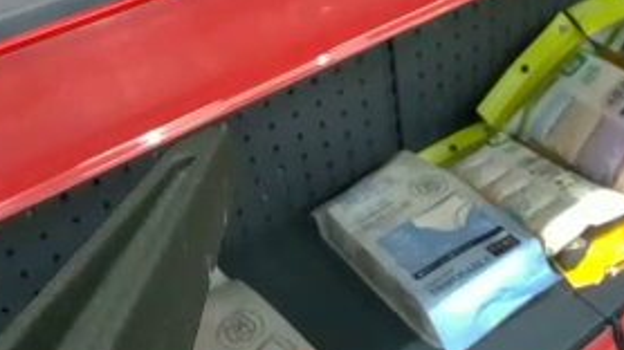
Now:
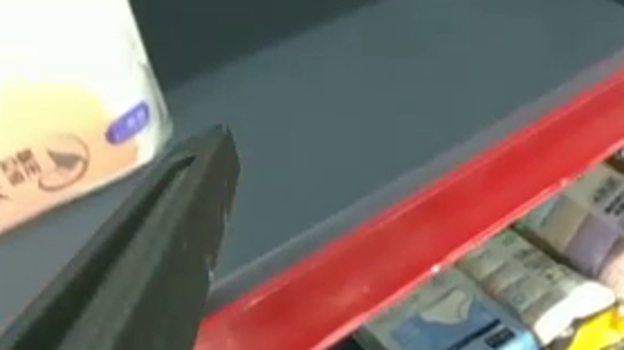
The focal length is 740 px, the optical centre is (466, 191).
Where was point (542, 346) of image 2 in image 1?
[550, 255]
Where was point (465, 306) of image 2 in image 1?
[463, 212]
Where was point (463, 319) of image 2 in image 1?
[461, 226]
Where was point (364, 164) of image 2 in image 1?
out of view
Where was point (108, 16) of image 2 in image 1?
out of view
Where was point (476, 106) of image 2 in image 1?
out of view
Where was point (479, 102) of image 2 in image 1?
out of view
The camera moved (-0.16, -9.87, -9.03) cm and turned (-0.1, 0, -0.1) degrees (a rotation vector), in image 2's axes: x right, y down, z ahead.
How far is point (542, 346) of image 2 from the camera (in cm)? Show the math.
In image 1: (550, 255)
Lens distortion: small
Corrected for the turn = (550, 255) rotated by (0.1, 0, 0.1) degrees = (550, 254)
Shift in y = 254 - 346 = -92 px
Pixels from centre = 254 - 191 = 63 px
Depth = (focal length * move down - pixels from centre * move ahead) / shift = (740 * (-9.87) - 63 * (-9.03)) / (-92) = (-7303.8 - (-568.89)) / (-92) = -6734.91 / (-92) = 73.2 cm
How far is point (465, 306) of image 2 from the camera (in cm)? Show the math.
In image 1: (463, 212)
Lens distortion: small
Corrected for the turn = (463, 212) rotated by (0.1, 0, 0.1) degrees = (463, 211)
Shift in y = 211 - 306 = -95 px
Pixels from centre = 211 - 191 = 20 px
Depth = (focal length * move down - pixels from centre * move ahead) / shift = (740 * (-9.87) - 20 * (-9.03)) / (-95) = (-7303.8 - (-180.6)) / (-95) = -7123.2 / (-95) = 75.0 cm
